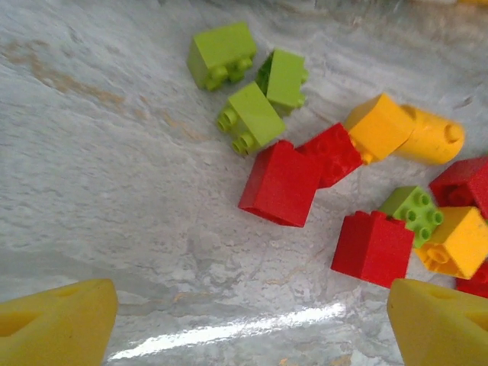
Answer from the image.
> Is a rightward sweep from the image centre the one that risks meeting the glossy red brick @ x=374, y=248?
yes
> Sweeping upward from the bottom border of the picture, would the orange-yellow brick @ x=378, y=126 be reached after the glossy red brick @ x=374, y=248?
yes
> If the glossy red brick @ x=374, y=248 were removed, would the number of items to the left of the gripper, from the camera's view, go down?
no
